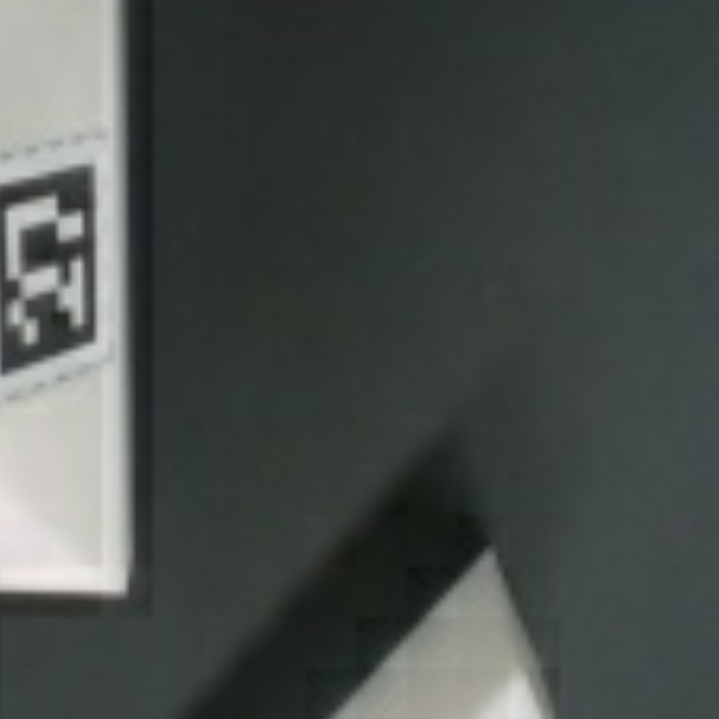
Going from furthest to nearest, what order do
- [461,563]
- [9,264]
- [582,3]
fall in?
[461,563] → [582,3] → [9,264]

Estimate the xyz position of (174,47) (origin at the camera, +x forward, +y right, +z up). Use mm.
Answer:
(192, -36, 34)

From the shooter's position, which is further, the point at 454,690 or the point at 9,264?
the point at 454,690

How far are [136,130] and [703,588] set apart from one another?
0.132 metres

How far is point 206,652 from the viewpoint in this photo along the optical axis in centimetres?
21.7

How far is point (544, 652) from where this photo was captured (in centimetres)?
22.4

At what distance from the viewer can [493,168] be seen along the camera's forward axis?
0.662ft

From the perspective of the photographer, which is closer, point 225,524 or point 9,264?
point 9,264

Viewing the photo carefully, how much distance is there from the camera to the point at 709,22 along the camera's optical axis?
0.200 m

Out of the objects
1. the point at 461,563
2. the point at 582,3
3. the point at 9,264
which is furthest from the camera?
the point at 461,563

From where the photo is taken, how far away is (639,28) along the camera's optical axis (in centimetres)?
19.9

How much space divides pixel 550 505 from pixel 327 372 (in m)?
0.050

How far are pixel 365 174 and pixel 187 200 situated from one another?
0.035 m

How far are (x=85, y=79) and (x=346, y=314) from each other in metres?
0.059

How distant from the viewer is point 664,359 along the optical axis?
213 mm

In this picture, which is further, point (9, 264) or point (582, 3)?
point (582, 3)

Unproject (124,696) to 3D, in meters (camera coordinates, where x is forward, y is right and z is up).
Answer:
(0.218, -0.052, -0.042)

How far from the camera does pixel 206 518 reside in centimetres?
21.1

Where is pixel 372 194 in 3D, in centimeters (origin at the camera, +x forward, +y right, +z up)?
(20.1, 0.2, 1.8)

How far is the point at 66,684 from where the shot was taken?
8.51 inches

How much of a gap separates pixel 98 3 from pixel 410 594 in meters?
0.096

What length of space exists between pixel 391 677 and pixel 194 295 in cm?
6.3

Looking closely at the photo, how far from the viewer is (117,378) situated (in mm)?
193
